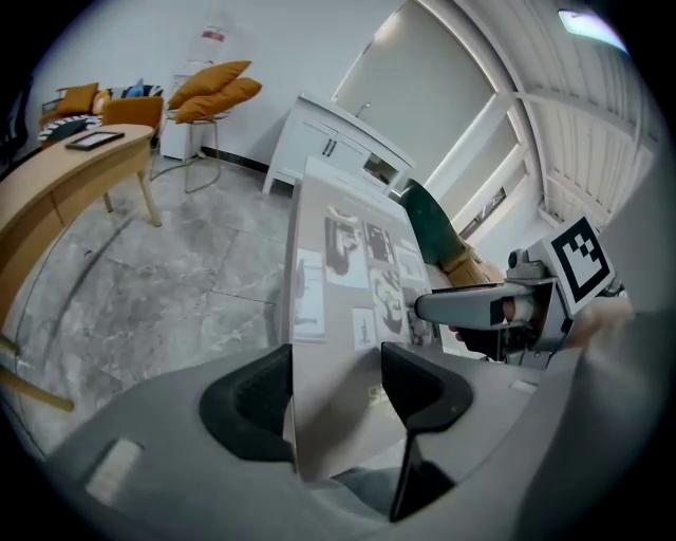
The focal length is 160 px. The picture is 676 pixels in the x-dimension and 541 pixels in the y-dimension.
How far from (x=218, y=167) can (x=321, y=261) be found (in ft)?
5.448

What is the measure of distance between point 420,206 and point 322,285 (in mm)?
1550

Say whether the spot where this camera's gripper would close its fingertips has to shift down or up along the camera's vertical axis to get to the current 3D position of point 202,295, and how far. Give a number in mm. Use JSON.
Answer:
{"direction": "down", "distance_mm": 41}

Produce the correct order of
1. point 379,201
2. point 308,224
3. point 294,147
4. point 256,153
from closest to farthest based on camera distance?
point 308,224
point 379,201
point 294,147
point 256,153

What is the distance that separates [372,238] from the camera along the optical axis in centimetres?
12.8

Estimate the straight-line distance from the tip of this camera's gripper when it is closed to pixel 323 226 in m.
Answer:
0.087

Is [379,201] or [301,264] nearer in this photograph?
[301,264]

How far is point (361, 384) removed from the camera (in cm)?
8.7

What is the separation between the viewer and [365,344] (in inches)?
3.84

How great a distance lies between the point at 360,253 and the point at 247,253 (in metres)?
0.772

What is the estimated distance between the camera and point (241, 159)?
3.910ft

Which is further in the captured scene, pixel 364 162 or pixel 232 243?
pixel 364 162

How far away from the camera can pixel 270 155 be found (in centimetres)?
124.4

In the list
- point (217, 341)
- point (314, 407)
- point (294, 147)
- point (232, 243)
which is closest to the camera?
point (314, 407)

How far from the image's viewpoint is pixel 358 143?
2.955 ft

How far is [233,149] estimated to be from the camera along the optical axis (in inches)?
44.14

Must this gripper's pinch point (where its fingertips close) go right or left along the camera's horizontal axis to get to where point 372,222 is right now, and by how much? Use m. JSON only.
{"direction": "right", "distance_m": 0.021}

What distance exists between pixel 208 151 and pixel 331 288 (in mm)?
1941

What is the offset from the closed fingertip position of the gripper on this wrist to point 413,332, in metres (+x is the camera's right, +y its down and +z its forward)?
(0.052, -0.004, 0.008)

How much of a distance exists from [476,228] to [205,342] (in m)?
3.570

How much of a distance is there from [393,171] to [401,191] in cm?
66.2

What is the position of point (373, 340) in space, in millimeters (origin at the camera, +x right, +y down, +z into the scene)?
(23, 47, 101)

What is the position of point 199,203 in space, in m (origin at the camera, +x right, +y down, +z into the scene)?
(-0.844, -0.409, 0.744)

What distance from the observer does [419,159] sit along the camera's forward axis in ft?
4.717

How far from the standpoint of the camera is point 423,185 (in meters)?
1.689

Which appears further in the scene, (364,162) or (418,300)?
(364,162)

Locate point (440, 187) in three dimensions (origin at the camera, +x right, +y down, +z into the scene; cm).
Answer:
(126.7, -103.4, 165.2)
